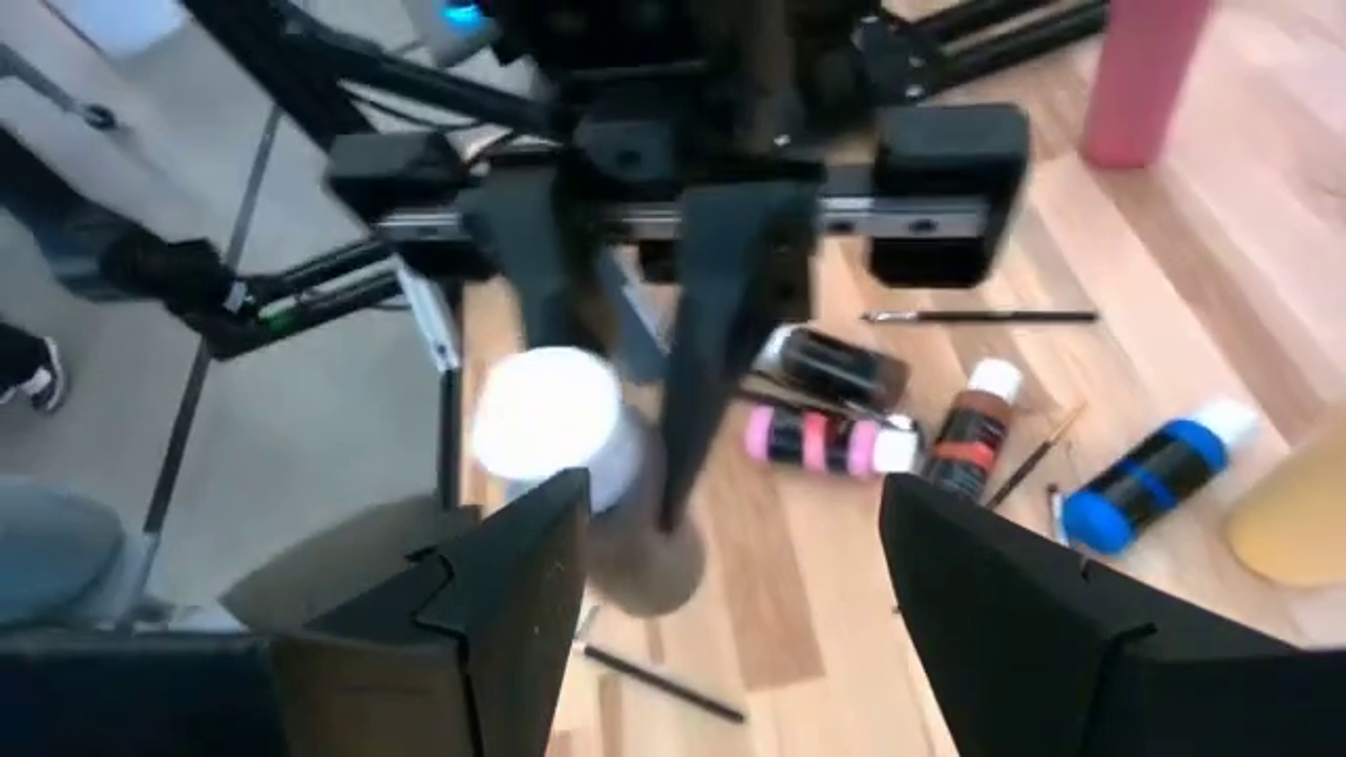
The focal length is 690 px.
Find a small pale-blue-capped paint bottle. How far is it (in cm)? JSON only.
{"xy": [1174, 461], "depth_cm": 33.9}
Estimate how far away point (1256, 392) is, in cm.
36.9
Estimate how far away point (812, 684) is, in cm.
37.0
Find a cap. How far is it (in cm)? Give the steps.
Position in the image: (997, 379)
Opposite edges: (973, 370), (1020, 386)
Span in the image = √((1020 - 973)² + (386 - 370)²) = 50 px
True span ≈ 2.7 cm
Depth = focal length · true span / span in the image = 690 · 2.7 / 50 = 37.3 cm
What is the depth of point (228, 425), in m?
1.900
